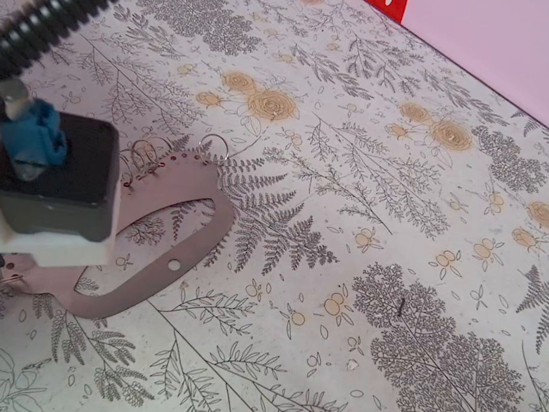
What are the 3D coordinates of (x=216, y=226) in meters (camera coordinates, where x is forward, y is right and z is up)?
(0.280, -0.039, -0.015)

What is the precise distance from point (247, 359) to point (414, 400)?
9.9 centimetres

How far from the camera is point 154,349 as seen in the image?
22.0 centimetres

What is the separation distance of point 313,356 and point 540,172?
11.25 inches

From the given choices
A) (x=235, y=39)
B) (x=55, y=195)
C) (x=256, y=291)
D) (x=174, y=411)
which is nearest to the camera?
(x=55, y=195)

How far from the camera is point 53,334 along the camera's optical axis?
21.9cm

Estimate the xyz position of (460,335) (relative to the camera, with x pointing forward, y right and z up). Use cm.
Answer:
(24.7, 12.1, -7.9)

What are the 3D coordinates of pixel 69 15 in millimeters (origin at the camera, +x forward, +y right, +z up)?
(96, -45, 38)

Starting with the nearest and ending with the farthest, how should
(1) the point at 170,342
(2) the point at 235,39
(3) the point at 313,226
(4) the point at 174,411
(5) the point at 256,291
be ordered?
(4) the point at 174,411 → (1) the point at 170,342 → (5) the point at 256,291 → (3) the point at 313,226 → (2) the point at 235,39

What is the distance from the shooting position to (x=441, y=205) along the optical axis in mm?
321

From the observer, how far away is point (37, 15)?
0.311 ft

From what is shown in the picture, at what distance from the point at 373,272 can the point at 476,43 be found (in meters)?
0.35

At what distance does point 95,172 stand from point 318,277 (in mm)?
168

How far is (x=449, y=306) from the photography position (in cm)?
26.0

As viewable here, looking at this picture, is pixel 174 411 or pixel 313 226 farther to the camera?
pixel 313 226

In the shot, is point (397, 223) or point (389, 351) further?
point (397, 223)

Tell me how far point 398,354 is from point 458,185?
168 millimetres

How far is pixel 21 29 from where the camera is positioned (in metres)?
0.10

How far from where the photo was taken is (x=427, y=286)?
0.27 metres

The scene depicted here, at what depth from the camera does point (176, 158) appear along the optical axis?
0.31m

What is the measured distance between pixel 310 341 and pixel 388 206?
0.13 meters

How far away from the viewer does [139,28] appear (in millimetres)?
426

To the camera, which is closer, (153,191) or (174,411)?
(174,411)
